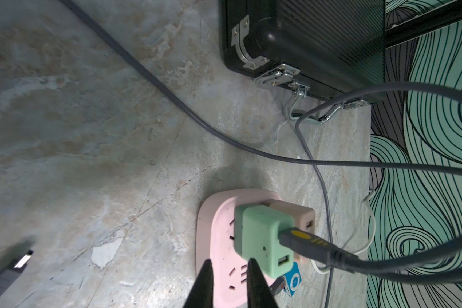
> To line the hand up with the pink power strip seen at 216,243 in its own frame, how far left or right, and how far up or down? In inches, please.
Left by 0.5 inches / down by 1.4 inches.
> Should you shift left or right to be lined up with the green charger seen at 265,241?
Right.
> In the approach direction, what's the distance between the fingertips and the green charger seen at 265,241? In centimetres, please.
2.9 centimetres.
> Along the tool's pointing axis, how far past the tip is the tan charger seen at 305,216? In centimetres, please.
4.9 centimetres.
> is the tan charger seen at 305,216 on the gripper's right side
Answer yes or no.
Yes.
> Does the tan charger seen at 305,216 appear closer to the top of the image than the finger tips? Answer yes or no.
Yes.
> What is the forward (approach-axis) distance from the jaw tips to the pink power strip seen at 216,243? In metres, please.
0.044 metres.
